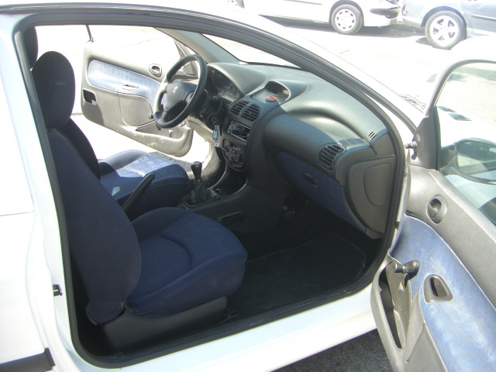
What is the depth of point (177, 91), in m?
2.377
